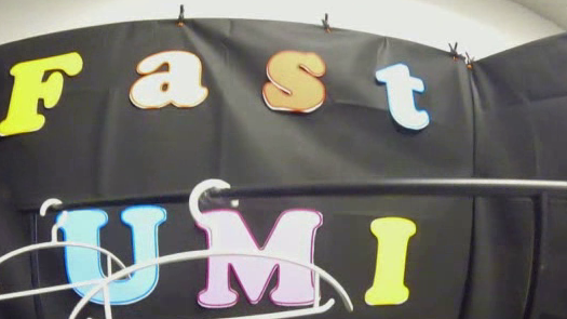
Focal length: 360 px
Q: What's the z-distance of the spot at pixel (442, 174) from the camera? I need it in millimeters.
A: 1106
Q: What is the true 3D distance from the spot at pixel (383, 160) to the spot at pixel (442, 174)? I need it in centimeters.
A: 23.3
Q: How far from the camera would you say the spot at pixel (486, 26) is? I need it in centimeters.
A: 166.2
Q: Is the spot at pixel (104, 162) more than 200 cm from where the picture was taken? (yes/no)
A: no
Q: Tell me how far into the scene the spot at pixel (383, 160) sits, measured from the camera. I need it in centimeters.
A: 107.1
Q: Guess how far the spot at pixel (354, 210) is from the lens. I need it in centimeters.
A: 96.0
